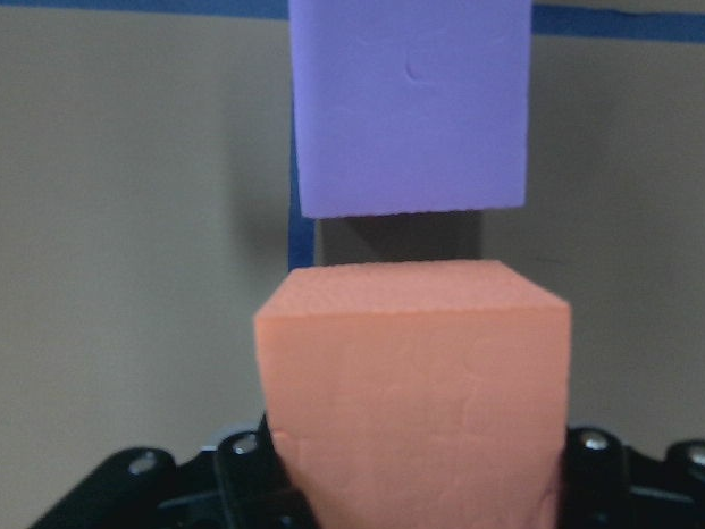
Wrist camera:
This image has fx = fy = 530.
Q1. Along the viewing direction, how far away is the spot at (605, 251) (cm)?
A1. 20.3 cm.

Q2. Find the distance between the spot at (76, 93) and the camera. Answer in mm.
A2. 195 mm.

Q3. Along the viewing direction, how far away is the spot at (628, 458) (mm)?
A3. 100 mm.

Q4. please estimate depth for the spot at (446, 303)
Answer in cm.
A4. 10.5 cm.

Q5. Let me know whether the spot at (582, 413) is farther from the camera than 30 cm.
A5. No.

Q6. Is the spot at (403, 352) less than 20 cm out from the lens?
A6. Yes.

